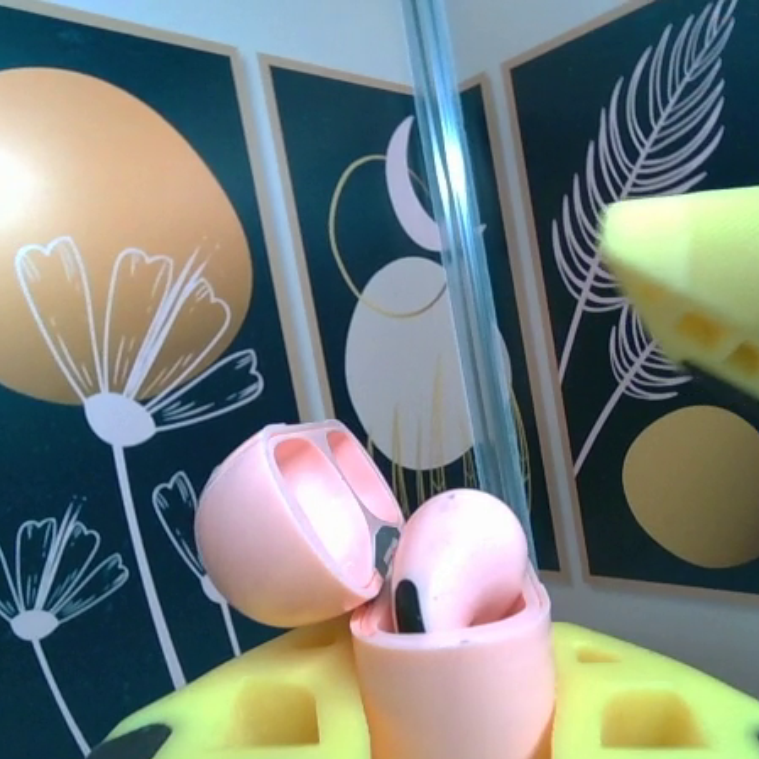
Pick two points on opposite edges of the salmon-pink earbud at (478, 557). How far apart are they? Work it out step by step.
Real size ≈ 1.6 cm
Edge pixels: (393, 565), (526, 553)
Size in the image = sqrt((526 - 393)^2 + (565 - 553)^2) = 134 px
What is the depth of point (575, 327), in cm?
77.5
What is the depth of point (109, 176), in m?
0.54
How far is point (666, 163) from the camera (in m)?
0.67
